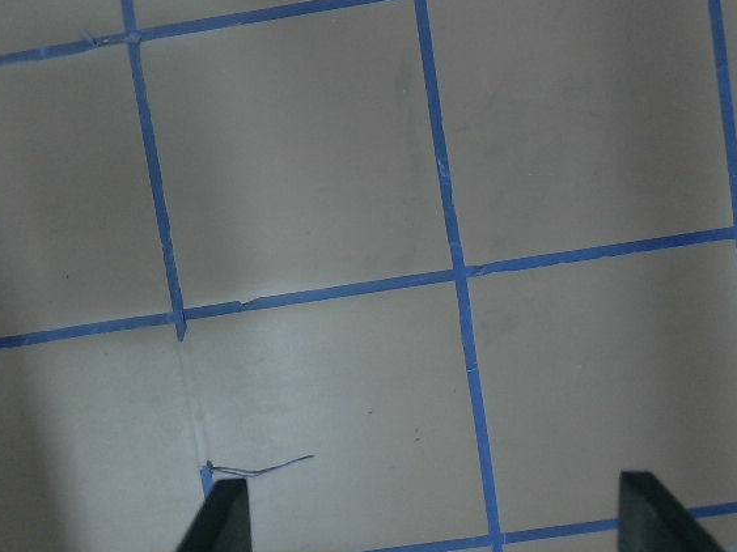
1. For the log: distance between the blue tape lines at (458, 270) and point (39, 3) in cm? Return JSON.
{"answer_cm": 41.7}
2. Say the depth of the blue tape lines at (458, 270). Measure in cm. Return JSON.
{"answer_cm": 51.6}
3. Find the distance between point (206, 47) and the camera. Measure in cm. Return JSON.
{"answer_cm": 50.9}
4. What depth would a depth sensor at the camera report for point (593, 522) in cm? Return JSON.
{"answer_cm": 53.2}
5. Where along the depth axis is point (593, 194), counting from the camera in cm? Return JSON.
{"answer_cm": 50.3}
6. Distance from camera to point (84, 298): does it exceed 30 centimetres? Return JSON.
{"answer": true}
